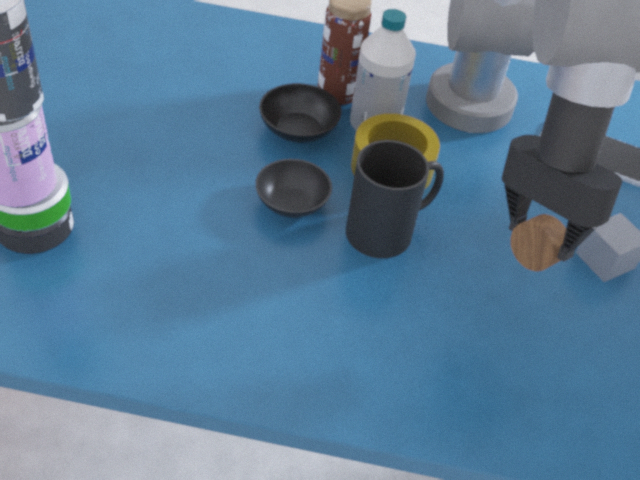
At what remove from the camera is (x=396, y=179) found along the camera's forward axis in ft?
3.106

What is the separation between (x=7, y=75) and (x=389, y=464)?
1.678 feet

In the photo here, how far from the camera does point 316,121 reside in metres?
1.088

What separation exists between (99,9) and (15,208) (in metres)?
0.494

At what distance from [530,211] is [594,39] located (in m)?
0.394

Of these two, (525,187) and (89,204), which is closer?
(525,187)

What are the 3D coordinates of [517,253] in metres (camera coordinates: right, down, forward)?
(0.200, 0.014, 0.818)

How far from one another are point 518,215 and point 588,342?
0.596ft

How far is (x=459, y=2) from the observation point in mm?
1015

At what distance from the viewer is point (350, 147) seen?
3.495 feet

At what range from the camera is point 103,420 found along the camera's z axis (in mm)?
1541

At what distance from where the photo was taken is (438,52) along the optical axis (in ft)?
4.036

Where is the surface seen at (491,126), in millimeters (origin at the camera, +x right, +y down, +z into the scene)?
(233, -155, 1100)

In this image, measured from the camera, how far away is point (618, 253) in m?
0.910

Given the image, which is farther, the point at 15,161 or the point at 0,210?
the point at 0,210

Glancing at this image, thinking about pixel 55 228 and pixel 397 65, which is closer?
pixel 55 228

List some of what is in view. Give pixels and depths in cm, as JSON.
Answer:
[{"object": "cylinder", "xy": [538, 242], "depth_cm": 79.3}, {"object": "cube", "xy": [612, 248], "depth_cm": 91.5}]

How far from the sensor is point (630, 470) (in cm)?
78.4
